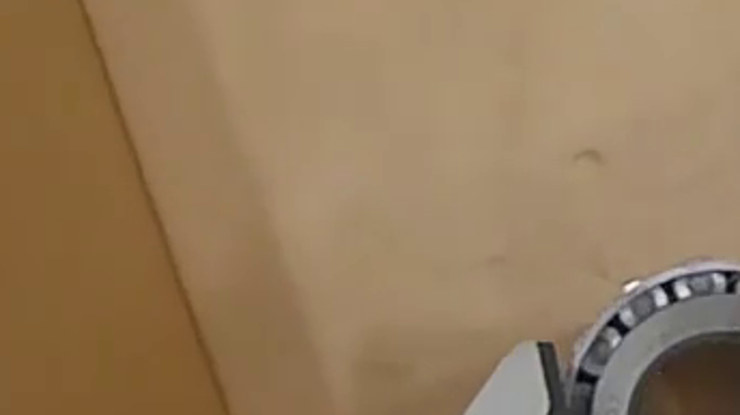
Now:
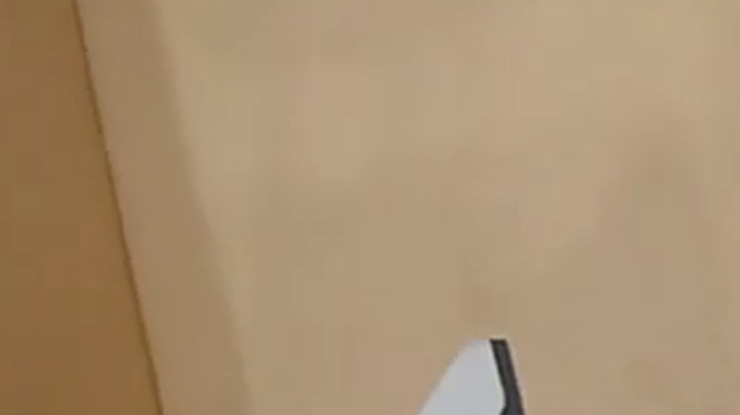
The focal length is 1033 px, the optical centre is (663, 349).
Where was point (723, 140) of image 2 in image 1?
out of view
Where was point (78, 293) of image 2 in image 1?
out of view
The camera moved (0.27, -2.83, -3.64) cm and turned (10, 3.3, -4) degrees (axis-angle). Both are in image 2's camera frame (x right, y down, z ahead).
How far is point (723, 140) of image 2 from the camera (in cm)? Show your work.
Match in image 1: out of view, so can't triangulate
Estimated depth ≈ 22.3 cm
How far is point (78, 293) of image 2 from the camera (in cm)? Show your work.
Match in image 1: out of view, so can't triangulate
Estimated depth ≈ 19.4 cm
